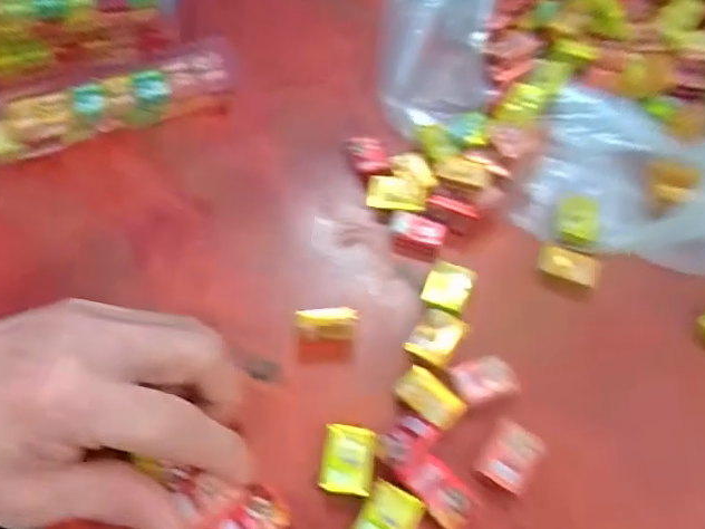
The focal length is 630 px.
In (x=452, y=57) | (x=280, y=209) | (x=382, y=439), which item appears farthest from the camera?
(x=452, y=57)

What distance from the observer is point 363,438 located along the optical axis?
25.2 centimetres

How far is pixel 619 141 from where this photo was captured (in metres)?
0.334

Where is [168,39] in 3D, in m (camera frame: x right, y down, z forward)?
(-0.114, -0.139, 0.395)

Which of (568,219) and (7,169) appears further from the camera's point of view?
(7,169)

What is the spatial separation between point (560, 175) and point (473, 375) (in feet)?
0.427

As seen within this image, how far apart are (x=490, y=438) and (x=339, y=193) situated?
149 mm

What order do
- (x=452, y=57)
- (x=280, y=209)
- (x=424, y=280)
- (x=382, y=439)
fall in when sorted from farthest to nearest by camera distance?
(x=452, y=57) → (x=280, y=209) → (x=424, y=280) → (x=382, y=439)

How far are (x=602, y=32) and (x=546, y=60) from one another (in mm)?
41

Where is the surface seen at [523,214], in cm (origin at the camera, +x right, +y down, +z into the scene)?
(8.6, -2.5, 31.7)

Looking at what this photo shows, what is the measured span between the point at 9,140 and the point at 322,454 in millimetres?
248

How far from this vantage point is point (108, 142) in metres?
0.357

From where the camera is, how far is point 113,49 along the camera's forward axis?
38.6 cm

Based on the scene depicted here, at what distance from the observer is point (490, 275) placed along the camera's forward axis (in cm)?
29.6

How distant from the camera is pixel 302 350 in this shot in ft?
0.924

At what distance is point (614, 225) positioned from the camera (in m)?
0.315

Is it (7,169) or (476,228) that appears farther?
(7,169)

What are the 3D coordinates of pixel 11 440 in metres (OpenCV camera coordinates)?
(-0.105, 0.054, 0.198)

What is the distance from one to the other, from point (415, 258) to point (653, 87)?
0.626ft

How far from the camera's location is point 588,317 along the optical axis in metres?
0.287

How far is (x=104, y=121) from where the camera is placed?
35.5 cm

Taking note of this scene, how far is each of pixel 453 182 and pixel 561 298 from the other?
0.076m

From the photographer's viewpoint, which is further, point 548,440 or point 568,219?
point 568,219
